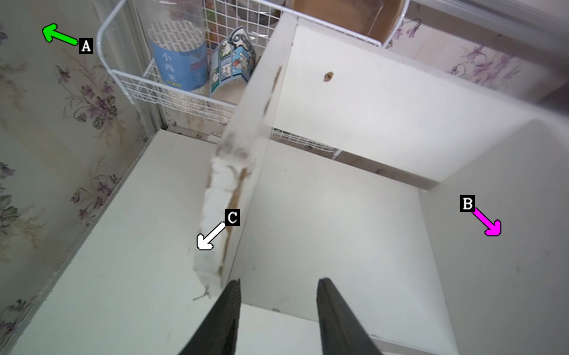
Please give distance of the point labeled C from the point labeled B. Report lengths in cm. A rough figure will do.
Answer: 21 centimetres
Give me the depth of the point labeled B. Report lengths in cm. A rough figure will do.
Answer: 15 centimetres
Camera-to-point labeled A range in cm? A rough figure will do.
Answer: 26 centimetres
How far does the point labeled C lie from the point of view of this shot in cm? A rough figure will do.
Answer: 7 centimetres
